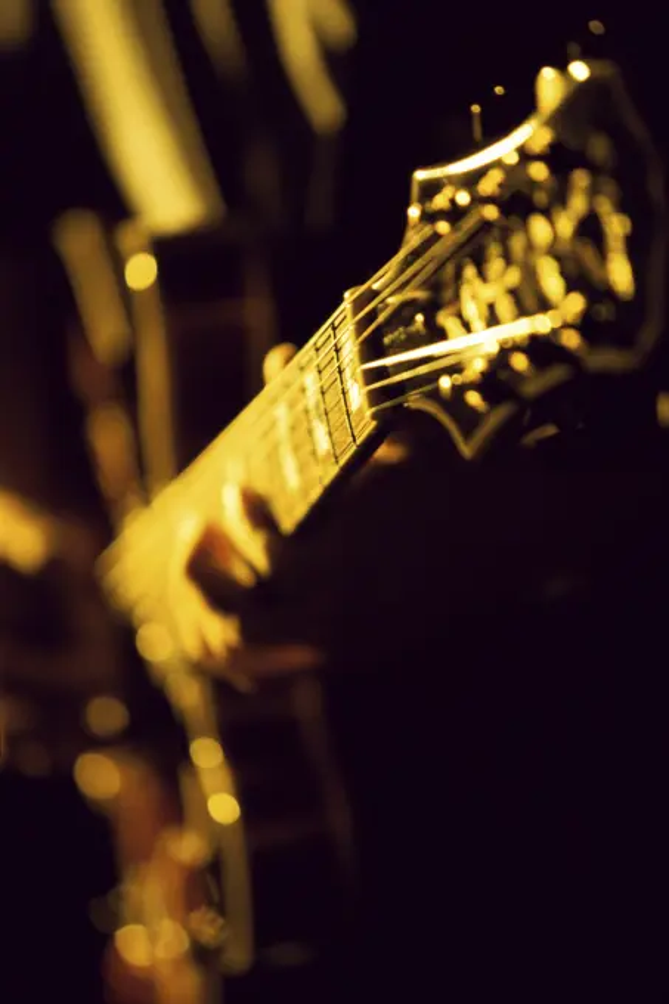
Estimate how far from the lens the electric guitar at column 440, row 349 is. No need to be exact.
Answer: approx. 839 millimeters
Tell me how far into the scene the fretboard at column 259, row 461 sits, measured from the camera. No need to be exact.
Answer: approx. 1066 millimeters
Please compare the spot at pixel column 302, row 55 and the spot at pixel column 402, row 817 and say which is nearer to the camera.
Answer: the spot at pixel column 402, row 817
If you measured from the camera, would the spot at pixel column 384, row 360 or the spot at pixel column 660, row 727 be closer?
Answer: the spot at pixel column 384, row 360
